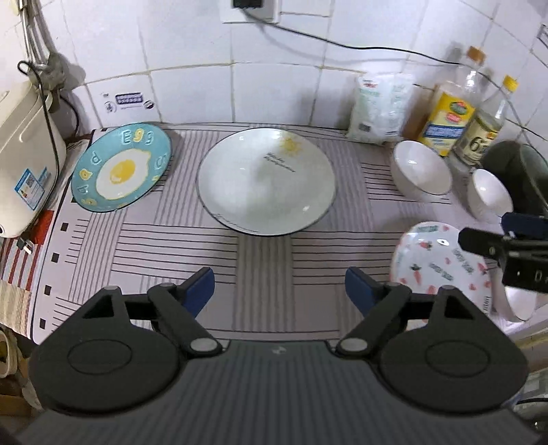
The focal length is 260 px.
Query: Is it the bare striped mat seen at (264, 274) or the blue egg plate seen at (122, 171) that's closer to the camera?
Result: The bare striped mat.
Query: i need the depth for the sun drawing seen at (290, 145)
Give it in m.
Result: 0.423 m.
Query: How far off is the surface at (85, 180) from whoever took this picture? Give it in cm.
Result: 36.3 cm.
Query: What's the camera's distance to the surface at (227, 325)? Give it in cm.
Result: 28.8 cm.
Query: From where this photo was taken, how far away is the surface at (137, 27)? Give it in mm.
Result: 285 mm.
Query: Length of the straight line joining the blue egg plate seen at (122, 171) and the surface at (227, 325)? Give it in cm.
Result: 31.5 cm.
